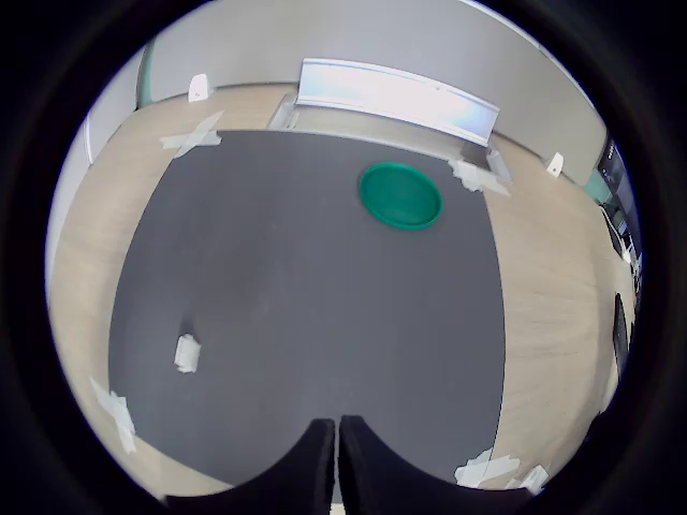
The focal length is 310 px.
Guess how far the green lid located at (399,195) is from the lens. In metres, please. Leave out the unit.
0.302

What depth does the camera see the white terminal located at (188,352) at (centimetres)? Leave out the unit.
18.9

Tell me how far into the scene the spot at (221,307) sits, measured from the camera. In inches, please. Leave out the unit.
8.8

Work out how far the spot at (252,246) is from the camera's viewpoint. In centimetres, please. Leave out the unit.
25.2

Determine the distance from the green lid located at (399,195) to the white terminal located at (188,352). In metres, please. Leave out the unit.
0.249

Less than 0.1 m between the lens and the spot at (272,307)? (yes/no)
No.

